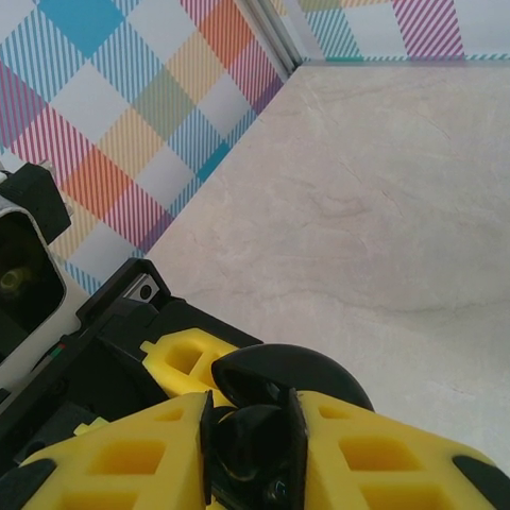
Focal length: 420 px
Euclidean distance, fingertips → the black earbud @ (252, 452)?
0.3 inches
